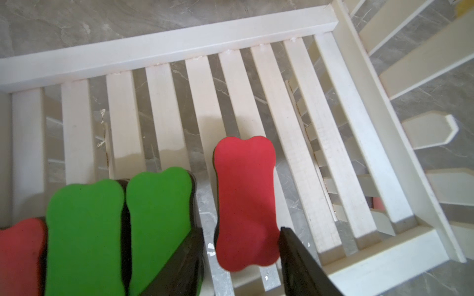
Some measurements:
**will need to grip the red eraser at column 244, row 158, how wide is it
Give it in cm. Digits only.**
3.3

